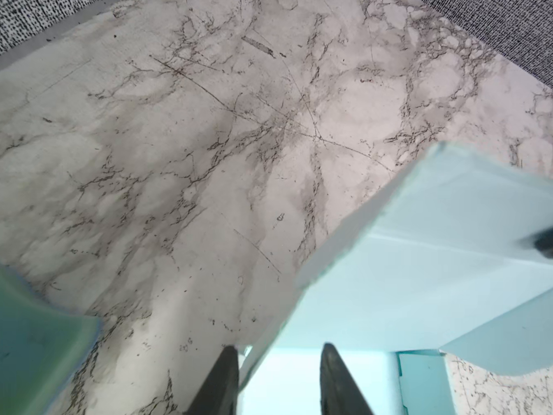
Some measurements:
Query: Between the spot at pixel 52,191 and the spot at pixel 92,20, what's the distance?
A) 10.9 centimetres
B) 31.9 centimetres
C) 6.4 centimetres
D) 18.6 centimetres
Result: D) 18.6 centimetres
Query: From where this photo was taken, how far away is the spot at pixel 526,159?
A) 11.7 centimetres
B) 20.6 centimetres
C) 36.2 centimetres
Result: C) 36.2 centimetres
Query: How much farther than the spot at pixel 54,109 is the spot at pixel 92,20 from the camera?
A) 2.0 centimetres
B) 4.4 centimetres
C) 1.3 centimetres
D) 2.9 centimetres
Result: B) 4.4 centimetres
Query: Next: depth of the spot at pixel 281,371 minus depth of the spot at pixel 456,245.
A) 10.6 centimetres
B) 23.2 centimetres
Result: A) 10.6 centimetres
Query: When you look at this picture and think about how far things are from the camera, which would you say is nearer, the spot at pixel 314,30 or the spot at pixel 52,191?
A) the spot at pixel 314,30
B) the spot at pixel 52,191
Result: B) the spot at pixel 52,191
